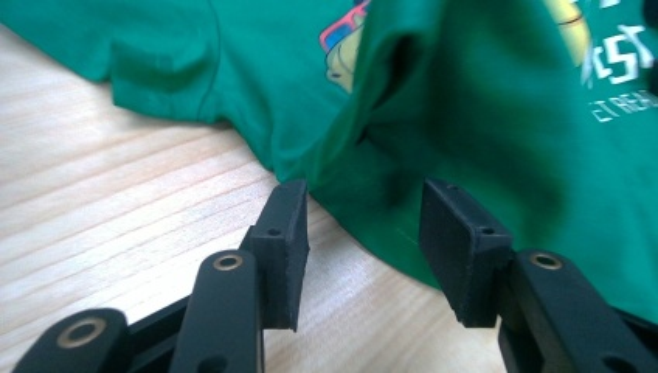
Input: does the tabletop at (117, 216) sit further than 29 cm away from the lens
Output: no
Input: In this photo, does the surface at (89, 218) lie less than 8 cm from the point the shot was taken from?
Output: no
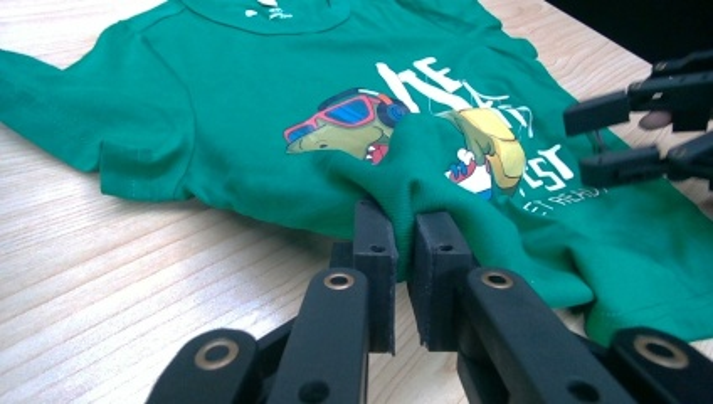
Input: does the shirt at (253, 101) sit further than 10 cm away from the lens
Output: yes
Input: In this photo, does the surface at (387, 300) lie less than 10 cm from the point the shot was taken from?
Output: yes
